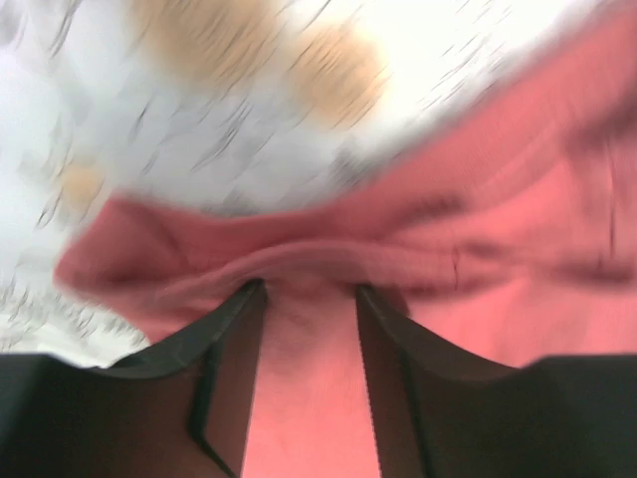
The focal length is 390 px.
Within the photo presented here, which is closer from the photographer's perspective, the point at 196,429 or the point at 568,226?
the point at 196,429

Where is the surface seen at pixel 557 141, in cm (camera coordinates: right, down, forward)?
(8.2, -3.3, 12.8)

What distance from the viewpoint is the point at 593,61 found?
11.6 centimetres

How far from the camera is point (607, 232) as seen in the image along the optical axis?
0.143m

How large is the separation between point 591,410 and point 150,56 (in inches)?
4.77

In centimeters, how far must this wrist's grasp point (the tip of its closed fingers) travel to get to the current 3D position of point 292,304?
1.1

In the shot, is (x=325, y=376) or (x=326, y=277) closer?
(x=326, y=277)

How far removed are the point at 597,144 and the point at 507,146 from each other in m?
0.032

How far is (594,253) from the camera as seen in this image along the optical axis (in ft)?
0.483

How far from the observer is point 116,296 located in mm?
138

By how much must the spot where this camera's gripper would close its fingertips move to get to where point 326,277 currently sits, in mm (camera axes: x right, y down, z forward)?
(8, -5, 2)

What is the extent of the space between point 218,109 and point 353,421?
14.6cm

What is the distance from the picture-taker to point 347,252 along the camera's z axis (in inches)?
5.68

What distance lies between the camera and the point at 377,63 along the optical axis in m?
0.113

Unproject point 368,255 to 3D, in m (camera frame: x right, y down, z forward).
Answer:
(0.022, 0.005, 0.145)

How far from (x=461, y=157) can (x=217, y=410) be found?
0.105 metres

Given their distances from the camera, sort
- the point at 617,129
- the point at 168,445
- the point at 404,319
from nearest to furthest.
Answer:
the point at 168,445, the point at 404,319, the point at 617,129

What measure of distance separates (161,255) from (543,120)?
0.446 feet

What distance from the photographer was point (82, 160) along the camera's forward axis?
0.121m

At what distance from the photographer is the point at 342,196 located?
0.133 meters

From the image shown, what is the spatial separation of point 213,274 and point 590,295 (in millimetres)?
150

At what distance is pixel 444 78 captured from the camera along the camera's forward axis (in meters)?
0.116

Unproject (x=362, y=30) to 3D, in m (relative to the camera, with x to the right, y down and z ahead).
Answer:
(0.015, -0.059, 0.108)

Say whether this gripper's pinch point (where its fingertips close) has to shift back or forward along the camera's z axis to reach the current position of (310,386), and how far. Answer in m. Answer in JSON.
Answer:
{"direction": "forward", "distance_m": 0.026}

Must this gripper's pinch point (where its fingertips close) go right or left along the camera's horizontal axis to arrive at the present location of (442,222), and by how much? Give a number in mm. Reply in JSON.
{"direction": "right", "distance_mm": 49}

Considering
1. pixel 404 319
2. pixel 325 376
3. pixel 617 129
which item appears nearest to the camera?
pixel 404 319

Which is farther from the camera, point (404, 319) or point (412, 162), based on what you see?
point (412, 162)
